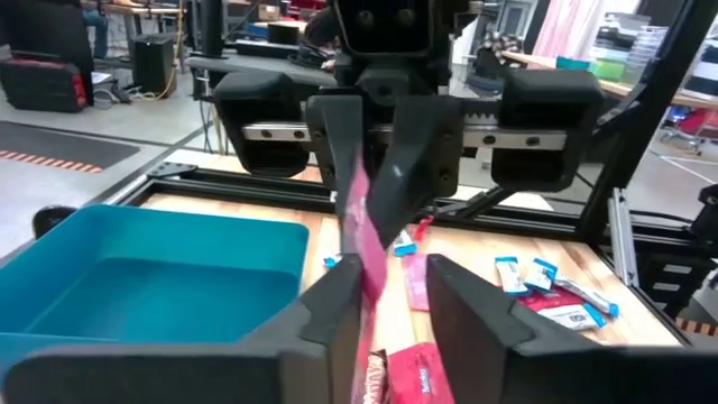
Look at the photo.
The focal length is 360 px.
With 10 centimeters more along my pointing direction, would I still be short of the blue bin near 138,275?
Yes
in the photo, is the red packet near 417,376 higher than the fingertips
No.
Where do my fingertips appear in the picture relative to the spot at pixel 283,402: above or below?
The fingertips appear above the spot at pixel 283,402 in the picture.
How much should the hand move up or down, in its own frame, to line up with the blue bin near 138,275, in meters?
Move 0.159 meters down.
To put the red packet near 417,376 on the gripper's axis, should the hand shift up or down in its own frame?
You'd move down.
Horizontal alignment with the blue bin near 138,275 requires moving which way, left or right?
The blue bin near 138,275? left.
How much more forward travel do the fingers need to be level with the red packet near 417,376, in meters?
About 0.163 meters.
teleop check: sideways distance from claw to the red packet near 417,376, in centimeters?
For the red packet near 417,376: 4.0 centimeters right.
